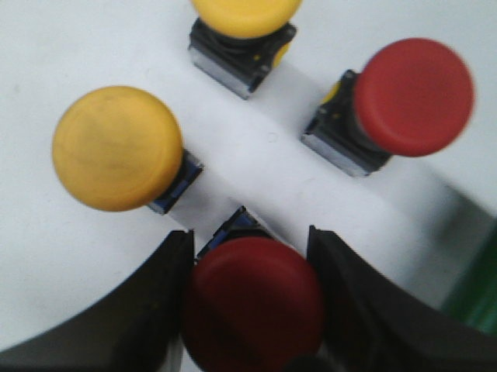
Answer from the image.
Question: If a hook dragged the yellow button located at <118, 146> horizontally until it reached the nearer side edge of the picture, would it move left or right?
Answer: left

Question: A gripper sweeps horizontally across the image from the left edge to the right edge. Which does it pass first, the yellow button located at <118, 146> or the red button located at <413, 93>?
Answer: the yellow button

